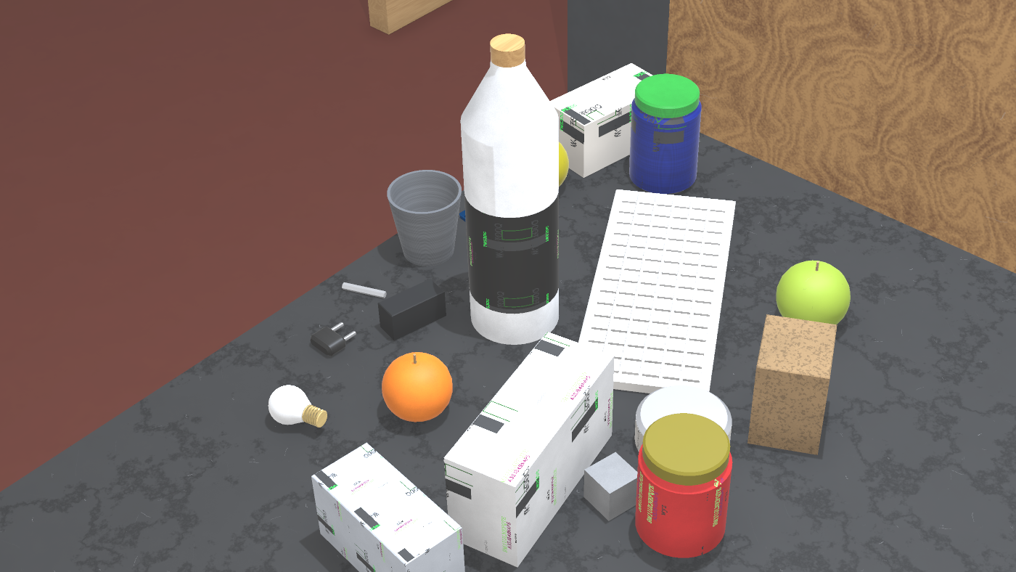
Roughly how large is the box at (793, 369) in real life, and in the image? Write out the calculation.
Physical size ≈ 11.7 cm
Opposite edges: (781, 448), (801, 319)
Size in the image = √((801 − 781)² + (448 − 319)²) = 131 px
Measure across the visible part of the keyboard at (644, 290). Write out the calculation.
Physical size ≈ 13.0 cm
Opposite edges: (593, 283), (721, 301)
Size in the image = √((721 − 593)² + (301 − 283)²) = 129 px
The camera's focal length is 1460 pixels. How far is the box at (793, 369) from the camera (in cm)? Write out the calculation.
Distance from the camera = focal length × physical size / size in the image = 1460 × 11.7 / 131 = 130.4 cm
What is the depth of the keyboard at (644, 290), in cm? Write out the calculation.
Distance from the camera = focal length × physical size / size in the image = 1460 × 13.0 / 129 = 147.1 cm
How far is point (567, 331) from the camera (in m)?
1.440
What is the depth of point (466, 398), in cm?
137.1
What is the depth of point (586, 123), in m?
1.595
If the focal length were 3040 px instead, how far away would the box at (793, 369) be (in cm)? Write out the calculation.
Distance from the camera = focal length × physical size / size in the image = 3040 × 11.7 / 131 = 271.5 cm
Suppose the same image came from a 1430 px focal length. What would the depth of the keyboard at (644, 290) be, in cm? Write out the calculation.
Distance from the camera = focal length × physical size / size in the image = 1430 × 13.0 / 129 = 144.1 cm
